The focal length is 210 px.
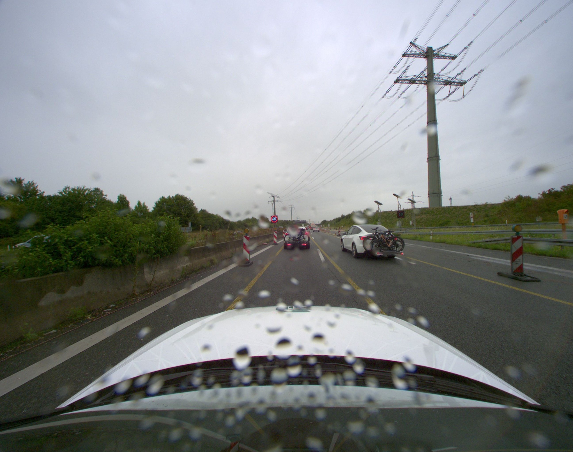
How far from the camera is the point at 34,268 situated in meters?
3.45

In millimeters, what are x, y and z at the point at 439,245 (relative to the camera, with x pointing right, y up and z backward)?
(10456, -1471, -15012)

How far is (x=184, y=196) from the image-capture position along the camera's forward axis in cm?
6670

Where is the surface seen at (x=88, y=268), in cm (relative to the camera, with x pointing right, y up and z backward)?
(-386, -82, -410)

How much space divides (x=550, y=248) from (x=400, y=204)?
24.1 meters

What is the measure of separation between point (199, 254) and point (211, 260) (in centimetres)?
85

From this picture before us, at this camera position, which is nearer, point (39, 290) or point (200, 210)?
point (39, 290)

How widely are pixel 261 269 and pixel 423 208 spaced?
6659 centimetres

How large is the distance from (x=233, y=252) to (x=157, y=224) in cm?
557

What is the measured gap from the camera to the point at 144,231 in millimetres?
5505

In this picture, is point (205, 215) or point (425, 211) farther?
point (205, 215)

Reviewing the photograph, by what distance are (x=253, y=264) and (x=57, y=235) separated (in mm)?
5720

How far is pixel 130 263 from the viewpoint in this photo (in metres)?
4.80

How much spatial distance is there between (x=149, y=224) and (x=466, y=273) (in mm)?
9470

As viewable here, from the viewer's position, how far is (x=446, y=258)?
9.43 meters

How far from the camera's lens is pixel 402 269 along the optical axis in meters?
7.35

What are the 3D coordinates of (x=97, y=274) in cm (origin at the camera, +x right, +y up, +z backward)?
(-380, -97, -421)

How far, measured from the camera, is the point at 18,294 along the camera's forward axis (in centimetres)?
306

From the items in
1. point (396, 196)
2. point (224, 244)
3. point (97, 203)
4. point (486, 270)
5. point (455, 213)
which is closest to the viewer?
point (486, 270)

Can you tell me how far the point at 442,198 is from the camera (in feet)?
227

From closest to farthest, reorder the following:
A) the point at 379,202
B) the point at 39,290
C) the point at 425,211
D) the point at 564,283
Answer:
the point at 39,290 → the point at 564,283 → the point at 379,202 → the point at 425,211

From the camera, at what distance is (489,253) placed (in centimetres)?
1082

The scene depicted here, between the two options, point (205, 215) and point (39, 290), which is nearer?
point (39, 290)
